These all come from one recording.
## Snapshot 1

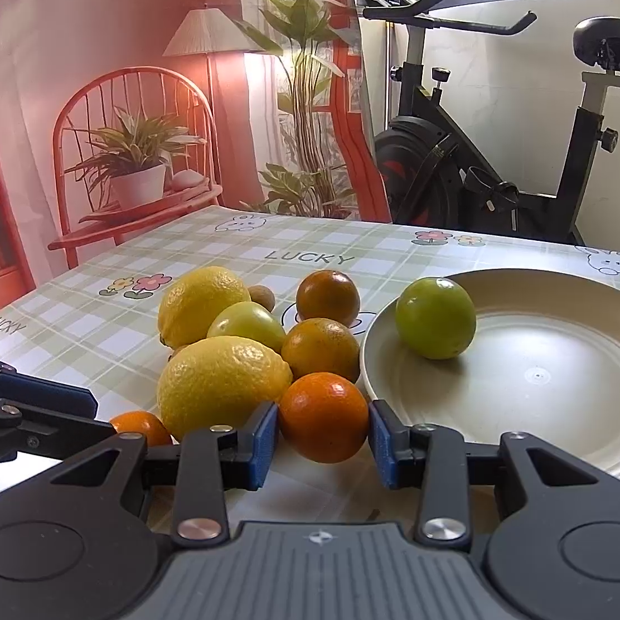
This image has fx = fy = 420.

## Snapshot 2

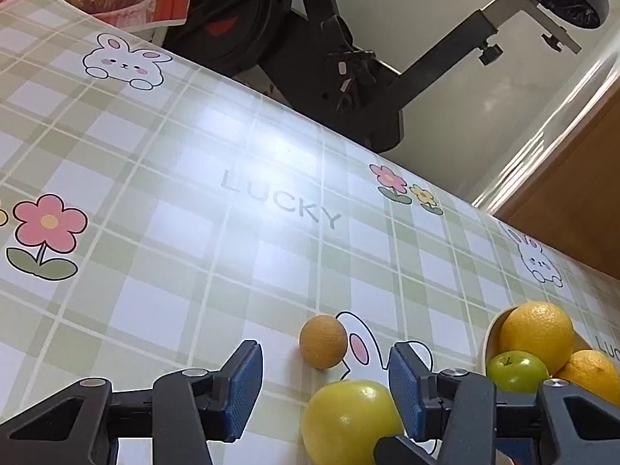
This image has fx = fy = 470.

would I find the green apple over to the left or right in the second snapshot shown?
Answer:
right
